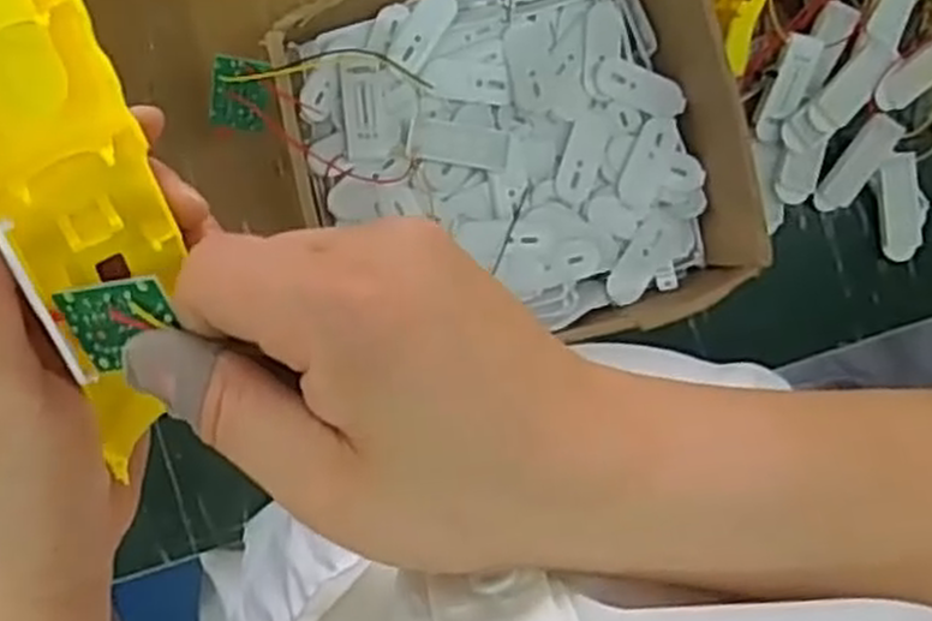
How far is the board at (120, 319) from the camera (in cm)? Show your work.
Opposite edges: (72, 339), (165, 292)
Real size ≈ 2.6 cm
Size in pixels = √((165 − 72)² + (339 − 292)²) = 104 px
Focal length ≈ 950 px
Depth = focal length × real size ÷ size in pixels = 950 × 2.6 ÷ 104 = 23.8 cm
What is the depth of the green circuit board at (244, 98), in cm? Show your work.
Opposite edges: (240, 57), (240, 130)
Real size ≈ 3.3 cm
Size in pixels = 130 − 57 = 73 px
Depth = focal length × real size ÷ size in pixels = 950 × 3.3 ÷ 73 = 42.9 cm
